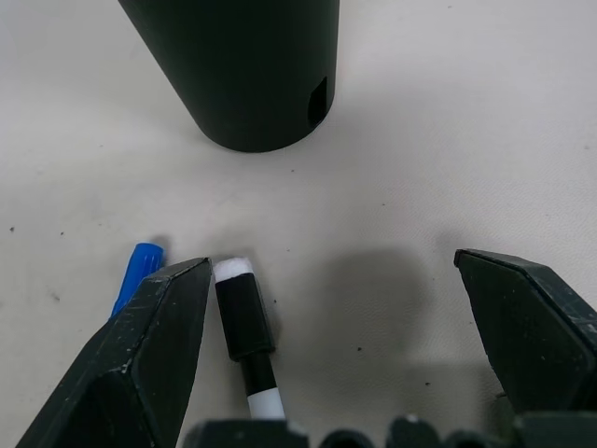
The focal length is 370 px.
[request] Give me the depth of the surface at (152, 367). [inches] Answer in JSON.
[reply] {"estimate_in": 2.5}
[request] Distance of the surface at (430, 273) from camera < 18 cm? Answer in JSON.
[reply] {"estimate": true}
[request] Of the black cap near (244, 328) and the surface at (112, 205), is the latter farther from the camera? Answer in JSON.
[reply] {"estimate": true}
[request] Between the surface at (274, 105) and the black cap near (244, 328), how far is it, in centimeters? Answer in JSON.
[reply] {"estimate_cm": 7.0}
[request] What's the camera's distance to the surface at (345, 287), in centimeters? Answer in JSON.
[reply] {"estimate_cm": 11.3}
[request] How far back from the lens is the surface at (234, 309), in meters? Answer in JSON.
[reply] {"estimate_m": 0.105}
